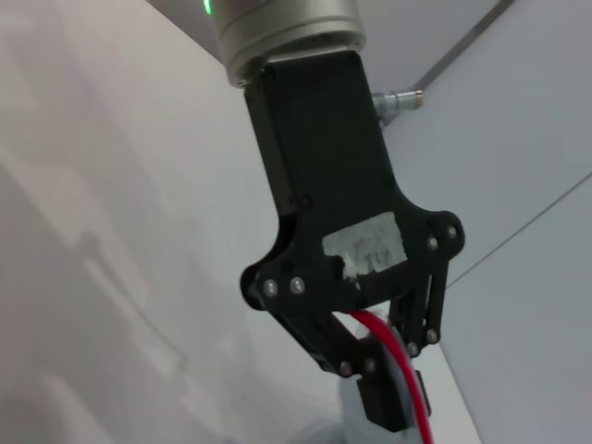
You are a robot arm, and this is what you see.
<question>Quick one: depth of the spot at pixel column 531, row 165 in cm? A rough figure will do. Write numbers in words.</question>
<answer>sixty-eight centimetres</answer>
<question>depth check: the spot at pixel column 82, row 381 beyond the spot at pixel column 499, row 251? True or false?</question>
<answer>false</answer>
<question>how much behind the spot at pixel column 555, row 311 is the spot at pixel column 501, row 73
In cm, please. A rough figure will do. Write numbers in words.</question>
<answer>seventeen centimetres</answer>
